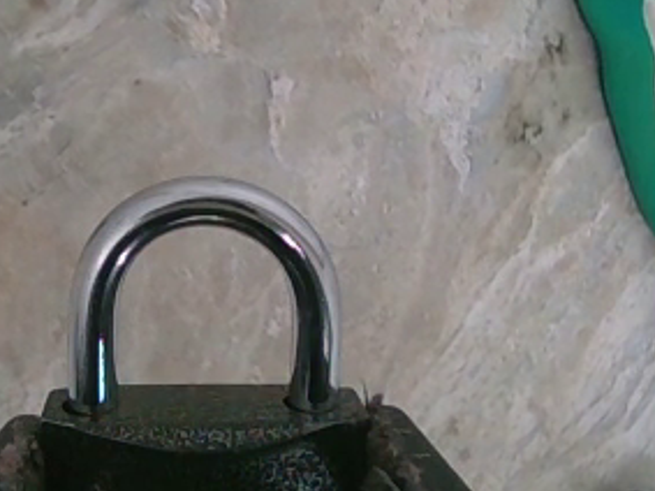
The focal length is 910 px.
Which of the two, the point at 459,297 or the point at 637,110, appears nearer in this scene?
the point at 459,297

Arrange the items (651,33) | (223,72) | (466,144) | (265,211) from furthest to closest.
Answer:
(651,33) > (466,144) > (223,72) > (265,211)

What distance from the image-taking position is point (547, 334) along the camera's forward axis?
1.183 ft

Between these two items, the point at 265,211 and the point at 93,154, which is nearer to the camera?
the point at 265,211

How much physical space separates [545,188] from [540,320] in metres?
0.049

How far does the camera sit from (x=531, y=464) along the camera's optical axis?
1.202ft

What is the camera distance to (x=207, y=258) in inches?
10.16

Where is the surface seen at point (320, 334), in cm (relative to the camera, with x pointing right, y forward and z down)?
(-0.1, 9.8, 0.9)

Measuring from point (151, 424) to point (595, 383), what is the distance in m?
0.320

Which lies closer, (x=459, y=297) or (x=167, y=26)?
(x=167, y=26)

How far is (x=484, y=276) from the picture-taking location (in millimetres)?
333

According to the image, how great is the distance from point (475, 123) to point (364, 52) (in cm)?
5.6

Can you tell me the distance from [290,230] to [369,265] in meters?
0.203

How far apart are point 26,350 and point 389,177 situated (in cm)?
12.9

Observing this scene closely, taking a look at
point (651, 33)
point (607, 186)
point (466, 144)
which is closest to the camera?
point (466, 144)

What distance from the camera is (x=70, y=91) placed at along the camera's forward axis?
8.77 inches

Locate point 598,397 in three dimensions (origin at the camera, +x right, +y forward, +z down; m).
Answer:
(0.106, 0.388, 0.059)

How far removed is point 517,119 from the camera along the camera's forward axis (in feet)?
1.088

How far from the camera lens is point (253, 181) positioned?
264 millimetres

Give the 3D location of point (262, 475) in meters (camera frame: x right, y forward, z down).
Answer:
(-0.007, 0.092, 0.022)

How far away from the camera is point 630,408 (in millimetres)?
403

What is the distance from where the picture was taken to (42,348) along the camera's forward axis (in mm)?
230

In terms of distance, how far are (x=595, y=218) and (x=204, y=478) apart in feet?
0.992
